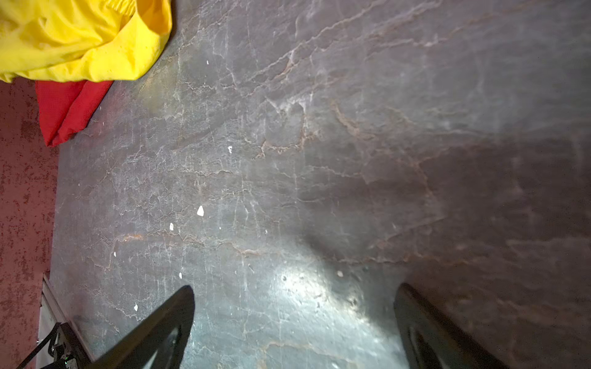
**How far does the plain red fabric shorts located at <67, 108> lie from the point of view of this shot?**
33 centimetres or so.

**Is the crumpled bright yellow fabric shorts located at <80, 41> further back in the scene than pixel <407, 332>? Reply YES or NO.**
YES

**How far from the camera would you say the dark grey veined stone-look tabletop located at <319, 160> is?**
The depth is 12 centimetres.

